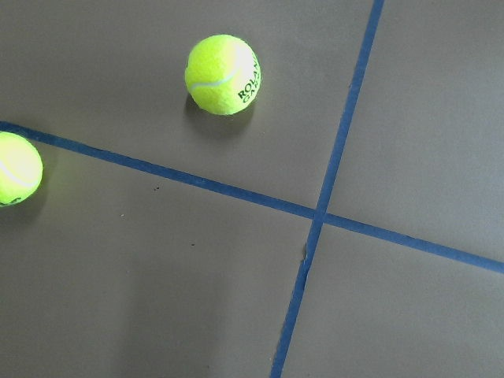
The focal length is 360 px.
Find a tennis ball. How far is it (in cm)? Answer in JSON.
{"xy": [223, 70], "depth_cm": 29.7}
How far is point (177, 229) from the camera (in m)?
0.354
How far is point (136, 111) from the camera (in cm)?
36.2
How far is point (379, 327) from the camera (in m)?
0.345
